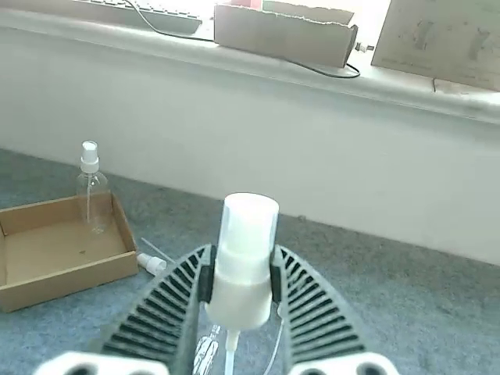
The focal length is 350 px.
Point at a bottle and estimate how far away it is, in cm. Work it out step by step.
Location: (92, 189)
Endpoints: (77, 190), (108, 184)
Size in the image = sqrt((108 - 77)^2 + (190 - 184)^2) = 32 px
Real size ≈ 4.3 cm
Distance = focal length * real size / size in the image = 350 * 4.3 / 32 = 47.0 cm
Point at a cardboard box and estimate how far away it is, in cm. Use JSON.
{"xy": [52, 258], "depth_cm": 47.9}
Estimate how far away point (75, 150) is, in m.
0.651
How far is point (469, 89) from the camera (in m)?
0.460
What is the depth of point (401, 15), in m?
0.452
